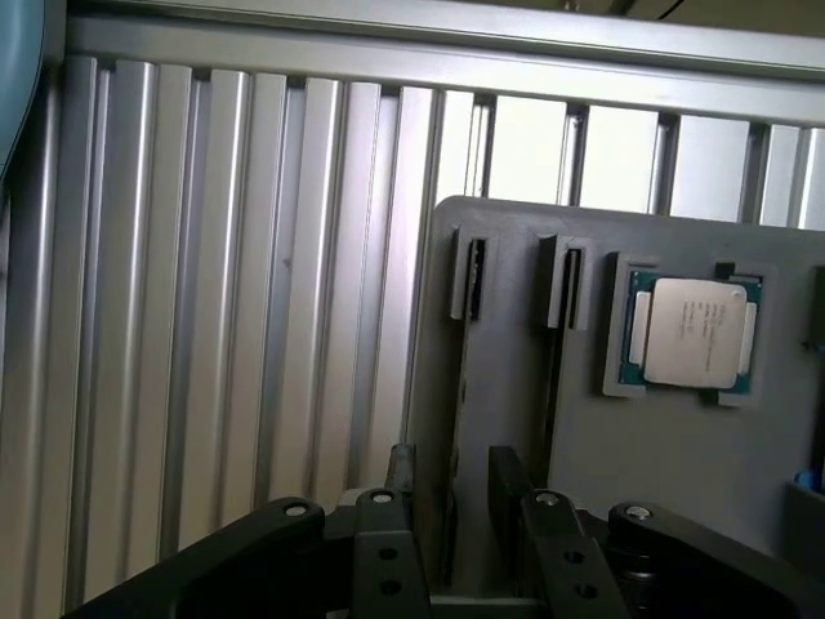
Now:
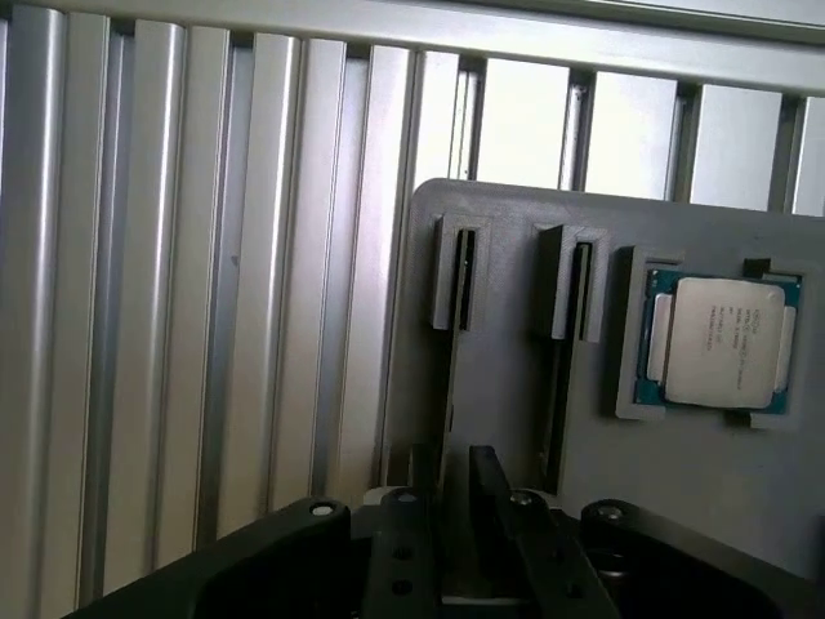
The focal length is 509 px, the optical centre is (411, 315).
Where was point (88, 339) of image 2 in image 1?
[170, 328]
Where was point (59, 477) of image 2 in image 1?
[147, 439]
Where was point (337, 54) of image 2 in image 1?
[372, 94]
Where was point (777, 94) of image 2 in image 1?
[745, 123]
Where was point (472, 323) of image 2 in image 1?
[482, 314]
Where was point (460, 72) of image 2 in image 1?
[475, 106]
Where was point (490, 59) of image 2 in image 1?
[500, 97]
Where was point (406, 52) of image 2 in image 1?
[430, 91]
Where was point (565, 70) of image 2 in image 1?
[563, 104]
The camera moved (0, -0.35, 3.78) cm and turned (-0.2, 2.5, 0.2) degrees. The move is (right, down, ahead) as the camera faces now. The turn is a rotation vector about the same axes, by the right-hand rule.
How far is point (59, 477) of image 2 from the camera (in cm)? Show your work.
In image 1: (147, 439)
Lens distortion: small
Without the rotation = (147, 439) rotated by (0.2, -2.5, -0.2) degrees = (119, 441)
Parallax in x = 119 - 59 = 60 px
Pixels from centre = 119 - 411 = -292 px
Depth = (focal length · move right - pixels from centre · move ahead) / parallax = (509 · 0 - (-292) · 3.78) / 60 = (0 - (-1103.76)) / 60 = 1103.76 / 60 = 18.4 cm
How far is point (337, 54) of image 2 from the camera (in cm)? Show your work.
In image 1: (372, 94)
Lens distortion: small
Without the rotation = (372, 94) rotated by (0.2, -2.5, -0.2) degrees = (349, 91)
Parallax in y = 91 - 54 = 37 px
Pixels from centre = 91 - 315 = -224 px
Depth = (focal length · move down - pixels from centre · move ahead) / parallax = (509 · (-0.35) - (-224) · 3.78) / 37 = (-178.15 - (-846.72)) / 37 = 668.57 / 37 = 18.1 cm
